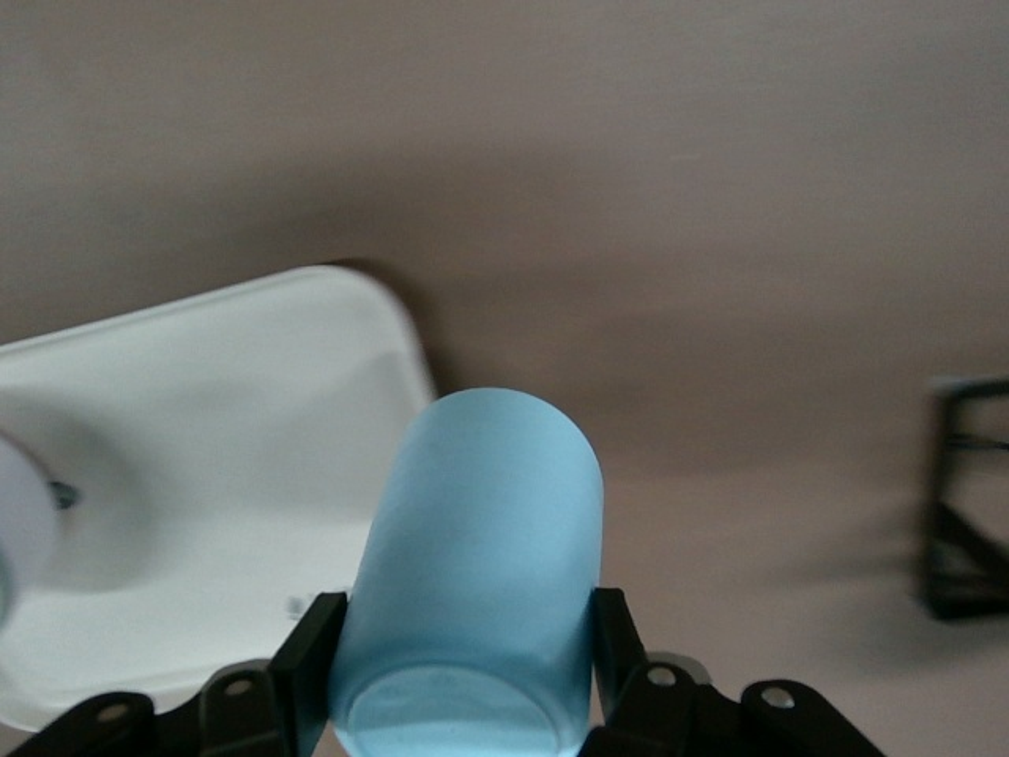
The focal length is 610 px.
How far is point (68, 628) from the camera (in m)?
0.335
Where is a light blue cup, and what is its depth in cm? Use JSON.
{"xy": [464, 655], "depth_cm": 11.6}
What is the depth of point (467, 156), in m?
0.233
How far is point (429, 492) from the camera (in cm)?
15.4
